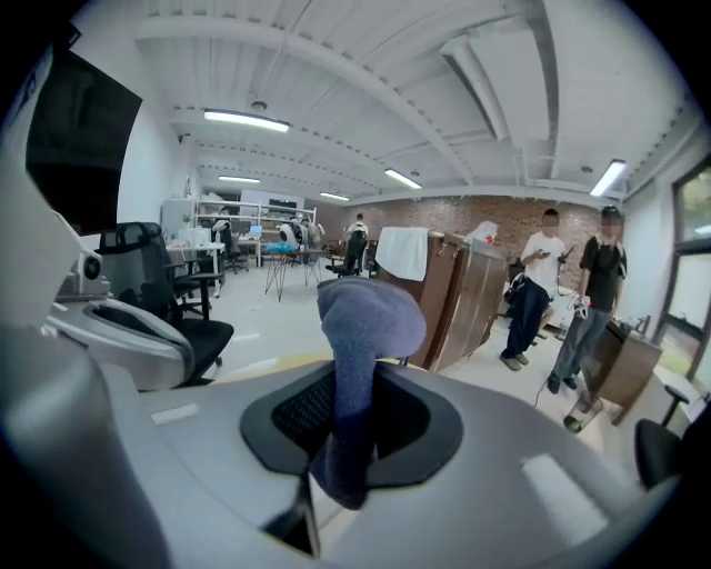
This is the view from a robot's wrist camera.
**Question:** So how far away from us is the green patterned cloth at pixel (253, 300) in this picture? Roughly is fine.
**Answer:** I can't answer that: there isn't a green patterned cloth in the photo.

**Question:** is point (493, 335) behind point (357, 382) depth-wise
Reply YES or NO.
**Answer:** YES

**Question:** Find any cloth and give the pixel.
**Answer:** (363, 321)

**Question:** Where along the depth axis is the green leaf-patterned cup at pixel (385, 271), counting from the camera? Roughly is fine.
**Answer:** I can't tell, because I don't see any green leaf-patterned cup.

